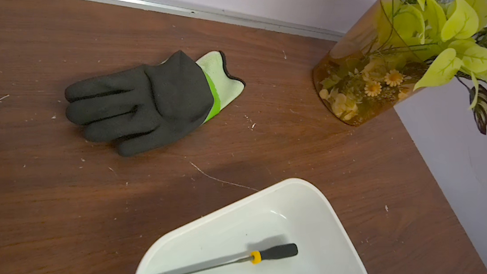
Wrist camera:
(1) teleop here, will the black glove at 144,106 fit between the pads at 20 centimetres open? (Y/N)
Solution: Y
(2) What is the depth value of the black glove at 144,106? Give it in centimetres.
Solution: 34.8
